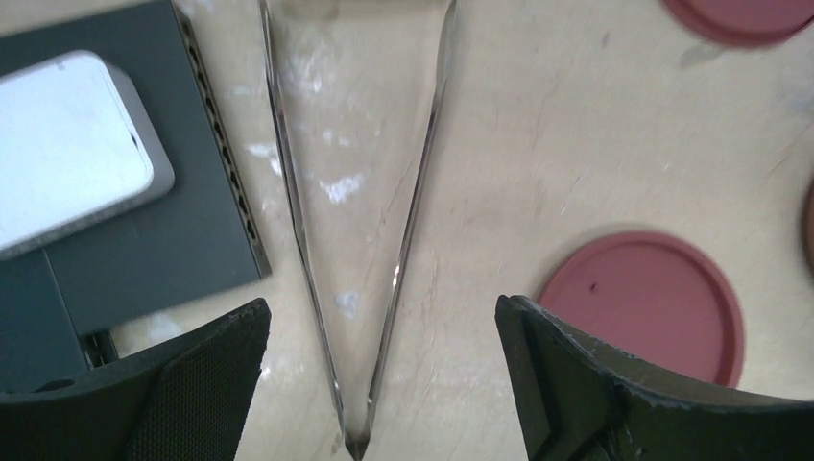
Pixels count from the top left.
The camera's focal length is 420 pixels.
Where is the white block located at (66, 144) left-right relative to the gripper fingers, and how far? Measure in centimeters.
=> 15.6 cm to the left, approximately.
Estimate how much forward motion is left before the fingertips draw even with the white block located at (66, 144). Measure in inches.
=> Roughly 3.1 in ahead of the tips.
